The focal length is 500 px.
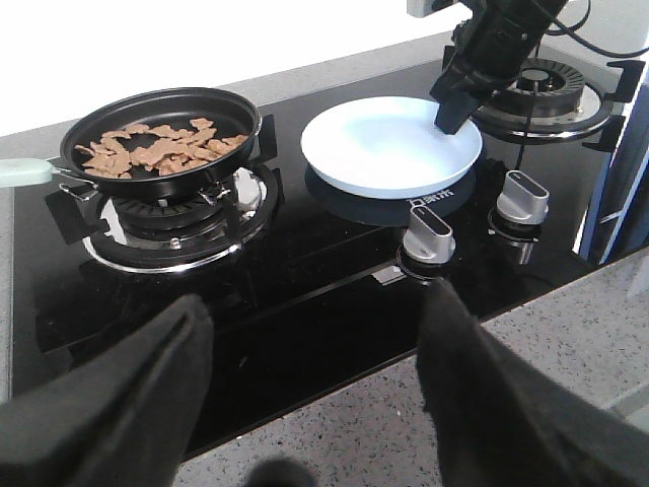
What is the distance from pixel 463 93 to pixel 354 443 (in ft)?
1.12

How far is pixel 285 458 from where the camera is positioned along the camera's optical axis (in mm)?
295

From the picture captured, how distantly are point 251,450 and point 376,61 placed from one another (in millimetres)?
606

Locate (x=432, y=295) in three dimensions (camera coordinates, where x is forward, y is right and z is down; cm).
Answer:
(11.5, 2.5, 1.7)

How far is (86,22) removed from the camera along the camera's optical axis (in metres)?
0.60

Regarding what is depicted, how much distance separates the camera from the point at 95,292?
40.5 cm

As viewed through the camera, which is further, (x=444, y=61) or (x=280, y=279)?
(x=444, y=61)

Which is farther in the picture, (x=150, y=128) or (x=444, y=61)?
(x=444, y=61)

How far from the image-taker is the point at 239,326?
368mm

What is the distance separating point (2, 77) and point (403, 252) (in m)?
0.52

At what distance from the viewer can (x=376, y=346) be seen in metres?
0.35

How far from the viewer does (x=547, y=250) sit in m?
0.41

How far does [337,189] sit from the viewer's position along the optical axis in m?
0.49

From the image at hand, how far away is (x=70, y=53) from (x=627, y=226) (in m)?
0.64

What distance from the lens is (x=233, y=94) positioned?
1.564 ft

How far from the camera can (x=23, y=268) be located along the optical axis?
1.426 feet

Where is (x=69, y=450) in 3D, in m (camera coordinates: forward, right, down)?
(0.064, -0.032, 0.029)

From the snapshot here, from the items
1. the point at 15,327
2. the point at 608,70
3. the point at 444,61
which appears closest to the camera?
the point at 15,327

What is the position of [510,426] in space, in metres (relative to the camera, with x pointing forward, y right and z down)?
(0.078, 0.029, 0.032)

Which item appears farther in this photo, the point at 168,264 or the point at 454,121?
the point at 454,121

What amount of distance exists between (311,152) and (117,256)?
0.21 metres

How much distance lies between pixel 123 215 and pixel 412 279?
252 mm

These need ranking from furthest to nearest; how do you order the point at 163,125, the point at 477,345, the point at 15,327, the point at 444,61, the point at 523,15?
1. the point at 444,61
2. the point at 163,125
3. the point at 523,15
4. the point at 15,327
5. the point at 477,345
